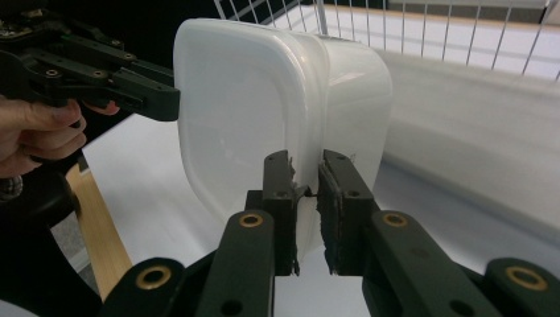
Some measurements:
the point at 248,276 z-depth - 5 centimetres
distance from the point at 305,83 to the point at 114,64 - 17 centimetres
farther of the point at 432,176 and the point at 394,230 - the point at 432,176
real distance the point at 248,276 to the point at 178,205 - 29 centimetres
